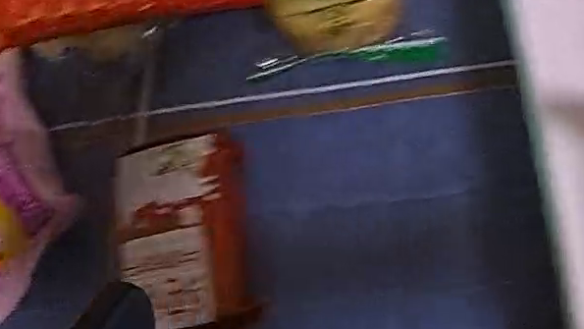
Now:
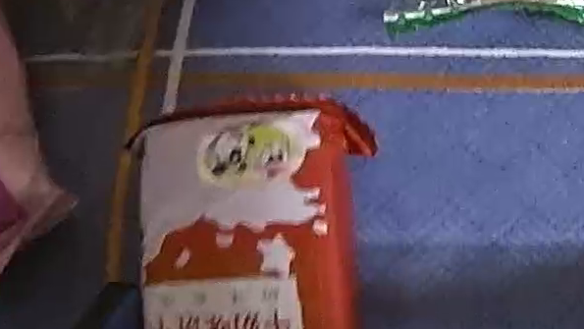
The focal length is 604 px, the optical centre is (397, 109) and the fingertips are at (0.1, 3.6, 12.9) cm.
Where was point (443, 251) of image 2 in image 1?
[297, 214]
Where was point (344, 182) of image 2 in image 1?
[232, 174]
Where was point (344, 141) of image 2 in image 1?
[227, 149]
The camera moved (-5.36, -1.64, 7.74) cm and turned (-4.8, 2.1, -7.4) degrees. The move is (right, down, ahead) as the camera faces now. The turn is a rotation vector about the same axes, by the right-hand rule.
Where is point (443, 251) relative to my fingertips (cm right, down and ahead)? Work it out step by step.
In image 1: (297, 214)
Lens distortion: small
With the camera's turn undone = (297, 214) rotated by (4.8, -2.1, 7.4) degrees = (266, 148)
Shift in x = 266 - 443 = -177 px
Pixels from centre = 266 - 397 = -131 px
Depth = (focal length * move right - pixels from centre * move ahead) / shift = (604 * (-5.36) - (-131) * 7.74) / (-177) = (-3237.44 - (-1013.94)) / (-177) = -2223.5 / (-177) = 12.6 cm
Right of the camera = (x - centre x) * depth / focal length = (443 - 397) * 12.6 / 604 = 1.0 cm
Down from the camera = (y - centre y) * depth / focal length = (251 - 109) * 12.6 / 604 = 3.0 cm
Offset = (right, down, depth) - fingertips = (1.0, 3.0, 12.6) - (0.1, 3.6, 12.9) = (0.9, -0.6, -0.3) cm
Between the fingers? yes
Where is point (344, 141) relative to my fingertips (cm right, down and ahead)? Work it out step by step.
In image 1: (227, 149)
Lens distortion: small
With the camera's turn undone = (227, 149) rotated by (4.8, -2.1, 7.4) degrees = (202, 75)
Shift in x = 202 - 344 = -142 px
Pixels from centre = 202 - 397 = -195 px
Depth = (focal length * move right - pixels from centre * move ahead) / shift = (604 * (-5.36) - (-195) * 7.74) / (-142) = (-3237.44 - (-1509.3)) / (-142) = -1728.14 / (-142) = 12.2 cm
Right of the camera = (x - centre x) * depth / focal length = (344 - 397) * 12.2 / 604 = -1.1 cm
Down from the camera = (y - centre y) * depth / focal length = (141 - 109) * 12.2 / 604 = 0.6 cm
Offset = (right, down, depth) - fingertips = (-1.1, 0.6, 12.2) - (0.1, 3.6, 12.9) = (-1.2, -3.0, -0.7) cm
Between the fingers? no
